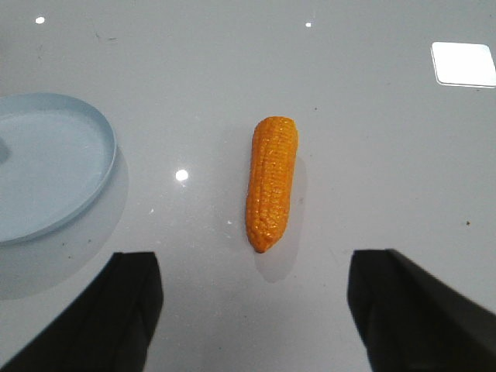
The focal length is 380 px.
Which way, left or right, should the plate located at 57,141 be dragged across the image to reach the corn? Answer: right
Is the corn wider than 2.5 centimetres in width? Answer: yes
